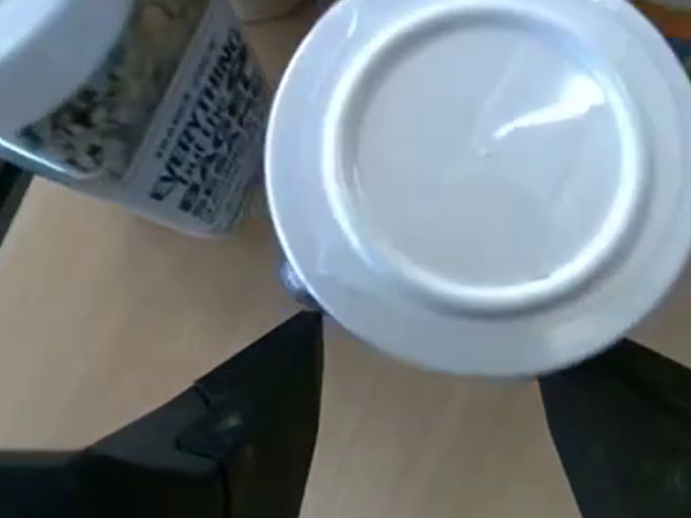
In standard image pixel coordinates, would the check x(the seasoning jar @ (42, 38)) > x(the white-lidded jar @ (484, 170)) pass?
no
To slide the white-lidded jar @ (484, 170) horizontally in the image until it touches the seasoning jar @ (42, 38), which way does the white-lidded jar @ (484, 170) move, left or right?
left
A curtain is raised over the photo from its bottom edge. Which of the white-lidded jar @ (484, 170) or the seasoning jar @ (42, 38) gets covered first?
the white-lidded jar
